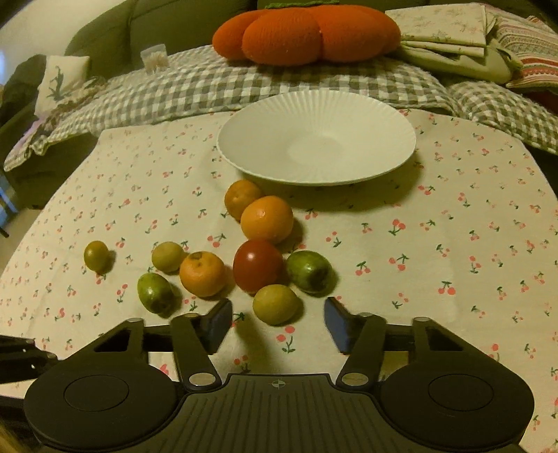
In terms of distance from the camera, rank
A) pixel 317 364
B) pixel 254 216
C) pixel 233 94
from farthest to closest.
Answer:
1. pixel 233 94
2. pixel 254 216
3. pixel 317 364

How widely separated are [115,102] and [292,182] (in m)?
0.516

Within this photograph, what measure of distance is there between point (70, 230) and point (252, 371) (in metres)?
0.310

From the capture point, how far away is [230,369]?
0.499 feet

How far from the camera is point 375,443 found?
36mm

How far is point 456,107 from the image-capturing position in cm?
30.0

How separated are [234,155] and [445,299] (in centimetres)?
22.6

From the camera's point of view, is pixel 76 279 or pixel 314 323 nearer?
pixel 314 323

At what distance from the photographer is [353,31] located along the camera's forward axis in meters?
0.287

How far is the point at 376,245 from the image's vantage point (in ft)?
0.647

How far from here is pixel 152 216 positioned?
0.848 ft

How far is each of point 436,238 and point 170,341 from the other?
0.208 metres

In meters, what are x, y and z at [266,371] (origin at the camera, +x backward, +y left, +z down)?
(-0.149, 0.009, 0.082)

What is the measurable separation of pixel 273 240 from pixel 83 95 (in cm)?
103.4

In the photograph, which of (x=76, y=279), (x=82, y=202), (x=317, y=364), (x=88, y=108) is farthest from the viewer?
(x=88, y=108)

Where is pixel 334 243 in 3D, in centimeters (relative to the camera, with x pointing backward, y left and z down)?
(-20.5, -4.3, 0.2)

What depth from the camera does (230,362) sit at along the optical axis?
0.155m

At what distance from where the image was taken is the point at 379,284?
0.176 metres

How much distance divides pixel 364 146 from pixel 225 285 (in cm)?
21.0

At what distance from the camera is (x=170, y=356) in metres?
0.161

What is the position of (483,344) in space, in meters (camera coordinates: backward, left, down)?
(-0.131, -0.143, 0.073)

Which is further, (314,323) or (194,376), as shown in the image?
(314,323)
